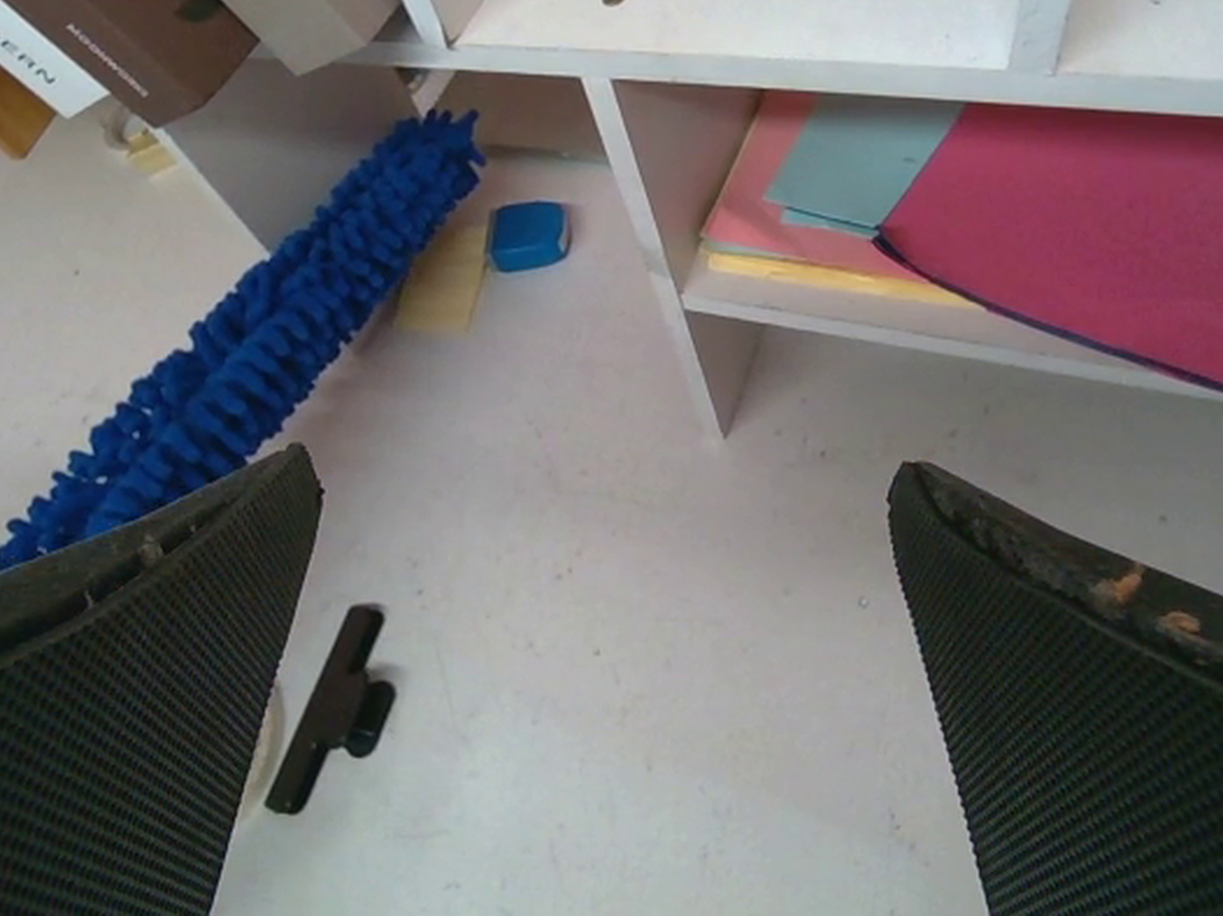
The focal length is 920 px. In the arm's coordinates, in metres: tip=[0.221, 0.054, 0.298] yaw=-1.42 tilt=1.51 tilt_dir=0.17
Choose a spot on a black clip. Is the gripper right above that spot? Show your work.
Black clip: pixel (347, 707)
Where the gripper would land: (784, 816)
Error right in the image ~ -0.203 m
Error up in the image ~ 0.053 m
Image right, in the arm's axes = (cos(yaw), sin(yaw)) = (cos(-1.42), sin(-1.42)) = (0.150, -0.989)
Image up, in the arm's axes = (-sin(yaw), cos(yaw)) = (0.989, 0.150)
Move = error right * image right + error up * image up = -0.203 * (0.150, -0.989) + 0.053 * (0.989, 0.150) = (0.022, 0.209) m
Goal = tip + move = (0.221, 0.054) + (0.022, 0.209) = (0.243, 0.263) m
Length of the move = sqrt(0.022**2 + 0.209**2) = 0.210 m
Lined up (within 0.02 m)? 0.210 >= 0.02, so no
